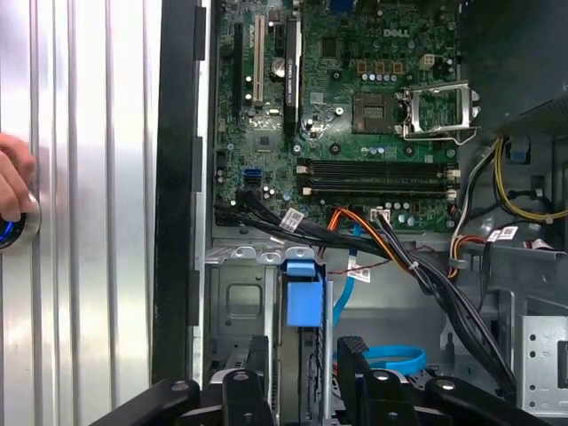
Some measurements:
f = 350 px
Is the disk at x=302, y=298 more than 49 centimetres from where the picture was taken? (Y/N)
N
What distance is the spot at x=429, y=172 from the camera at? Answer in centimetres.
Around 34.9 centimetres
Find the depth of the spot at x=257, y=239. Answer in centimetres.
Around 36.5 centimetres
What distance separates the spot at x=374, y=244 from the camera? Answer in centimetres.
Around 31.2 centimetres
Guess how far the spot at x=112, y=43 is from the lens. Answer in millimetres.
Around 373 millimetres
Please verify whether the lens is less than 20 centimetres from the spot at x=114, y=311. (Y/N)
N
